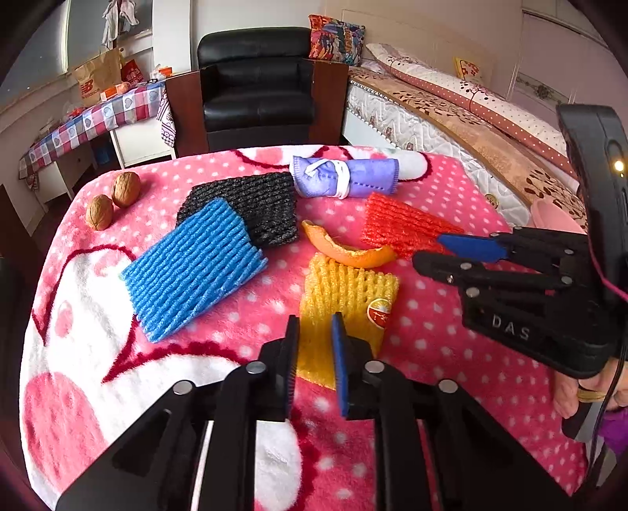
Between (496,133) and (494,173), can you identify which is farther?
(496,133)

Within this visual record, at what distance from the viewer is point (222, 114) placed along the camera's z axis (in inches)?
37.84

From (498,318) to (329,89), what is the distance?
50.40 inches

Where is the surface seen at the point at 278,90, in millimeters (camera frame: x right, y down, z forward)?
(-196, -903, 1060)

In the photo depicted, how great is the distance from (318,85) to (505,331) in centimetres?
127.0

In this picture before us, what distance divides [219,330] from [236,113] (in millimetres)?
1178

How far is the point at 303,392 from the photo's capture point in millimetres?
111

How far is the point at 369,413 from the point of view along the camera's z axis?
2.49 inches

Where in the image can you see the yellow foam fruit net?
[345, 291]

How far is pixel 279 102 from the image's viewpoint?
3.316ft

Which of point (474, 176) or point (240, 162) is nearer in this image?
point (240, 162)

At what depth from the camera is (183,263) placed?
0.129 metres

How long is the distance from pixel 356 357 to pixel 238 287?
0.082 m

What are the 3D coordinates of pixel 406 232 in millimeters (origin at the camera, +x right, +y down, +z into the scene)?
(66, -19, 166)

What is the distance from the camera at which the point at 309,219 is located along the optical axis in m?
0.195

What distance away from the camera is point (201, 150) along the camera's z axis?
1.091m

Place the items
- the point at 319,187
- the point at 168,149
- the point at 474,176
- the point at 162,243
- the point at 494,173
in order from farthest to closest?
the point at 168,149
the point at 474,176
the point at 494,173
the point at 319,187
the point at 162,243

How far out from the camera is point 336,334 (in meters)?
0.102
